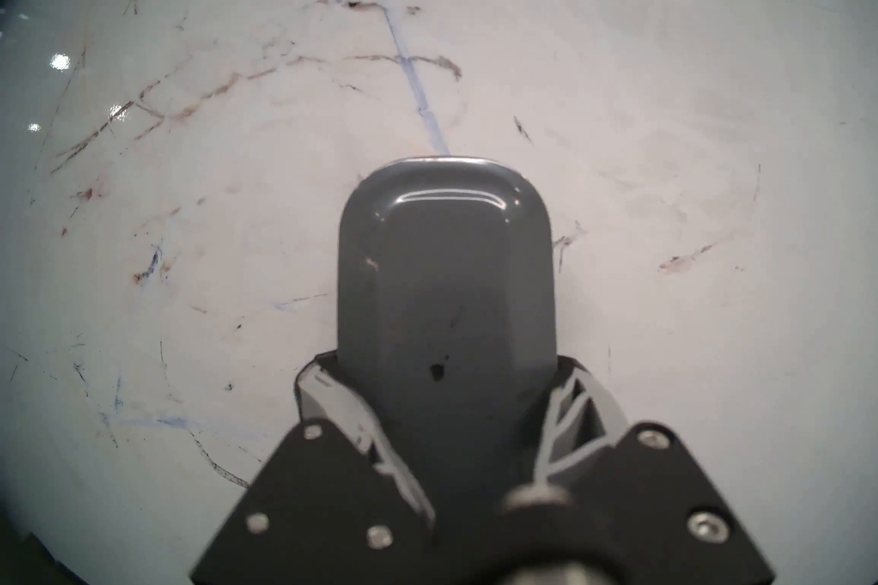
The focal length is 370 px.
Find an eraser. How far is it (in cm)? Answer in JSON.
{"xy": [446, 269], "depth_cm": 9.4}
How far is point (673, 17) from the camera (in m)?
0.12
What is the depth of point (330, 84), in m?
0.12
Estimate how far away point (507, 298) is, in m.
0.10
